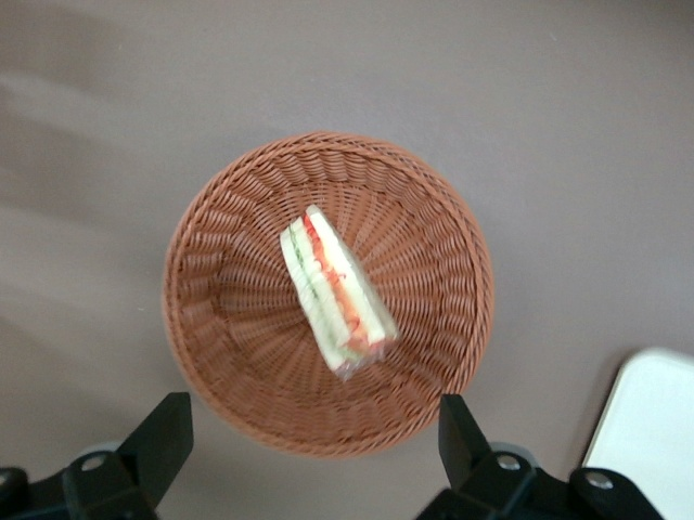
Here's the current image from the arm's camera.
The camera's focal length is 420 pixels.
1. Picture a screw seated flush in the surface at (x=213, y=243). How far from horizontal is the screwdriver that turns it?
around 28°
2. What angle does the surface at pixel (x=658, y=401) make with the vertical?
around 90°
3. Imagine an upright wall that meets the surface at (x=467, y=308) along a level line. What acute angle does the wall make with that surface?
around 27°
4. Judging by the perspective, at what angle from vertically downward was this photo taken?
around 6°
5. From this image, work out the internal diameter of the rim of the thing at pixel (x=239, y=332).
around 10.8 inches
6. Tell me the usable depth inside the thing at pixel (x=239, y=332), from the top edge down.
around 1.7 inches
